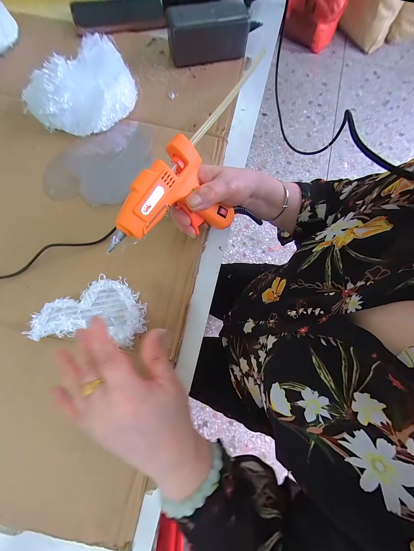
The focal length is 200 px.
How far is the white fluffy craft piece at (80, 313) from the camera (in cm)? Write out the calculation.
Endpoints: (31, 315), (145, 323)
Physical span ≈ 14.4 cm
Apparent span = √((145 − 31)² + (323 − 315)²) = 114 px
Distance = focal length × physical span ÷ apparent span = 200 × 14.4 ÷ 114 = 25.3 cm
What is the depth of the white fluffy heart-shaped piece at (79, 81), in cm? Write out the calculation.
Endpoints: (29, 112), (123, 59)
Physical span ≈ 15.9 cm
Apparent span = √((123 − 29)² + (112 − 59)²) = 108 px
Distance = focal length × physical span ÷ apparent span = 200 × 15.9 ÷ 108 = 29.4 cm
